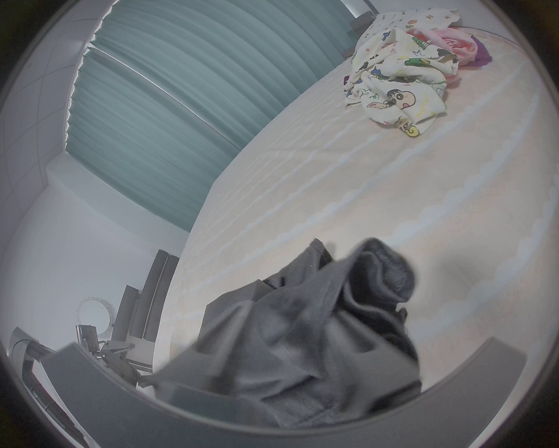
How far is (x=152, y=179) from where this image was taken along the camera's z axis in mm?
1525

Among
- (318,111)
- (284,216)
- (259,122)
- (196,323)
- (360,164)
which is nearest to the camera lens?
(360,164)

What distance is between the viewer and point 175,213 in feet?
6.376

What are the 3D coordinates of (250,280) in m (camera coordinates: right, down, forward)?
(-0.046, 0.089, 0.231)

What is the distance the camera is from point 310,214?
0.212 m

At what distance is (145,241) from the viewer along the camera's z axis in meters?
1.674

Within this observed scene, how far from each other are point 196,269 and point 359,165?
0.511 meters

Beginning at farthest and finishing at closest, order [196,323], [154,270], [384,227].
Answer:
[154,270] > [196,323] > [384,227]

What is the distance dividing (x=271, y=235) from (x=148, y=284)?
7.278 ft

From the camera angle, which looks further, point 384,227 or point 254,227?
point 254,227

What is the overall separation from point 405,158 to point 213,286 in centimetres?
40.5

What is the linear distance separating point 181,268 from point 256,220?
555 mm

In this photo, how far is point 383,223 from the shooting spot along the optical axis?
0.429 ft

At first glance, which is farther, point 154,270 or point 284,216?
point 154,270

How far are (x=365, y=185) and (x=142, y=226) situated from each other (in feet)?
8.433

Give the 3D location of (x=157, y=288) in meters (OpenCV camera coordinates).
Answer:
(-1.572, 0.831, 1.543)

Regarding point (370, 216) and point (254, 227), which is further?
point (254, 227)

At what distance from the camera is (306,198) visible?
0.234m

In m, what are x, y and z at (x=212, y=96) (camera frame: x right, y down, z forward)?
(-0.596, -1.146, 1.032)

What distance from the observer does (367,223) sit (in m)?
0.144

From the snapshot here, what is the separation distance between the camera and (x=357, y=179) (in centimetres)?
18.0

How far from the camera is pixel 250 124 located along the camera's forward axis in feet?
4.150

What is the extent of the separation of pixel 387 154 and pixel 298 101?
852 millimetres
